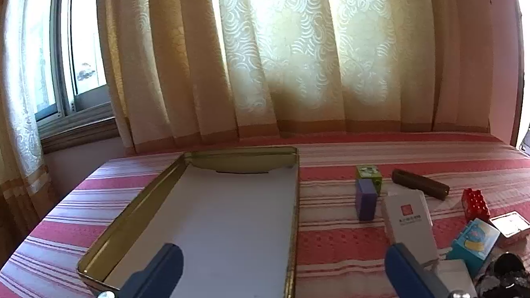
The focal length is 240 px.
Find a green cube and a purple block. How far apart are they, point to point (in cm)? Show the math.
Green cube: at (370, 171), depth ~ 32.8 cm
Purple block: at (366, 191), depth ~ 26.8 cm
Offset across the image ~ 3.7 cm
Depth offset = 32.8 - 26.8 = 6.0 cm
Distance = sqrt(offset across the image**2 + depth offset**2) = sqrt(3.7**2 + 6.0**2) = 7.0 cm
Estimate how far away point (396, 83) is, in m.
0.507
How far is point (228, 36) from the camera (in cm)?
43.3
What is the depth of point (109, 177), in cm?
45.0
